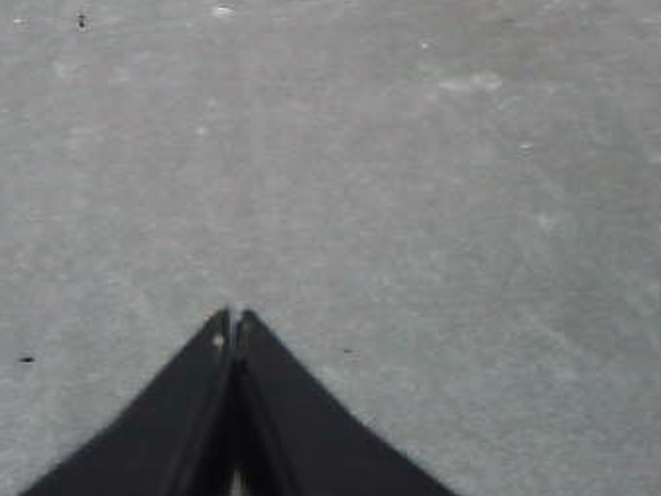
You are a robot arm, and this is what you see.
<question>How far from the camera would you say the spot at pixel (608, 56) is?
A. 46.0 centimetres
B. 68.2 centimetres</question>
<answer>A</answer>
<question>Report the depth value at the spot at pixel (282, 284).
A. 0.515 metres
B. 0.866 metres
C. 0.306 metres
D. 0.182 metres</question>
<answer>C</answer>
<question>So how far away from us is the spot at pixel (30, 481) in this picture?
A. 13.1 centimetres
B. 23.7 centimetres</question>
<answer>B</answer>
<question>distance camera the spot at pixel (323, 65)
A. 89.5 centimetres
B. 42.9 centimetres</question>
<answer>B</answer>
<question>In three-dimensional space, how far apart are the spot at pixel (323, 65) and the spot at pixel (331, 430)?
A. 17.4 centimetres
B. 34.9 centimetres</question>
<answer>B</answer>
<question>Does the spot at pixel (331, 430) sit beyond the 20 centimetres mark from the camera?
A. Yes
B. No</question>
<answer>B</answer>
